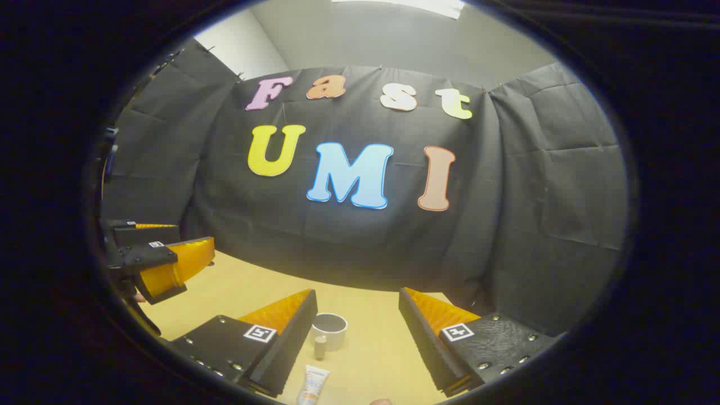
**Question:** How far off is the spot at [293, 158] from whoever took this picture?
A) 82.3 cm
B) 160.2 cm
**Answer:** A)

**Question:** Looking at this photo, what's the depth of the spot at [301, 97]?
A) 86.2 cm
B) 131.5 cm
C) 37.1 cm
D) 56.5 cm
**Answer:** A)

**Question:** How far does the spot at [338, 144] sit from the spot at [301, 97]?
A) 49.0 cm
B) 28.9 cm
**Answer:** A)

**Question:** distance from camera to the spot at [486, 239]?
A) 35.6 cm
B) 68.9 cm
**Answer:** B)

